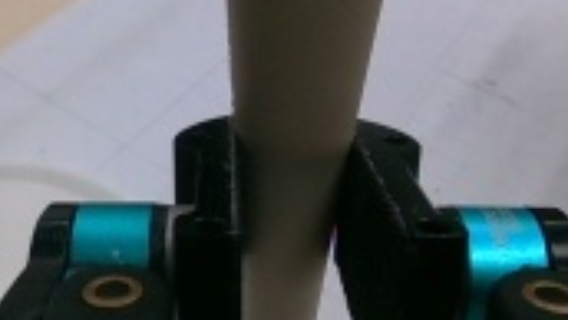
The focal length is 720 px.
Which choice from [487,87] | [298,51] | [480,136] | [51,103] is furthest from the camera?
[487,87]

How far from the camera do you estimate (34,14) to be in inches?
21.39

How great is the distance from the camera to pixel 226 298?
7.4cm

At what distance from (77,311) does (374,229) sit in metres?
0.036

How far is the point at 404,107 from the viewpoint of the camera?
1.667 feet

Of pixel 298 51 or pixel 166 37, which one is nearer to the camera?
pixel 298 51

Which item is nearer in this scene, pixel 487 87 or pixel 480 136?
pixel 480 136

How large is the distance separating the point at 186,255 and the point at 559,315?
0.116ft

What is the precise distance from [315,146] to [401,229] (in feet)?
0.058

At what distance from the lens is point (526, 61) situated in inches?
22.00

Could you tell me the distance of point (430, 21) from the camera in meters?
0.579

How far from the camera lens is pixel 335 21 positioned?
3.00 inches

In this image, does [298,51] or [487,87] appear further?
[487,87]

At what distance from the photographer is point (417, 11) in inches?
23.07

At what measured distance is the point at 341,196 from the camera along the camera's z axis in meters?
0.096

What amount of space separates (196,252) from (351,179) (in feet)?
0.091

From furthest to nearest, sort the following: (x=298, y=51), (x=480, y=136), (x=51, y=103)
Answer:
(x=480, y=136), (x=51, y=103), (x=298, y=51)

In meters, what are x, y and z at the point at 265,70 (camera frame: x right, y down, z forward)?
(-0.002, -0.010, 0.081)

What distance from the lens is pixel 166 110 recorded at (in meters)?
0.476

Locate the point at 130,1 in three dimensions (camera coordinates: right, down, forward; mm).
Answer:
(-121, -124, 551)

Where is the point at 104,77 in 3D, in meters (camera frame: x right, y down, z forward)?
(-0.126, -0.058, 0.491)

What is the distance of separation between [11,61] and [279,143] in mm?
450

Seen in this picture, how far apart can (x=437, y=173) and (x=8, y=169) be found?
0.267 meters
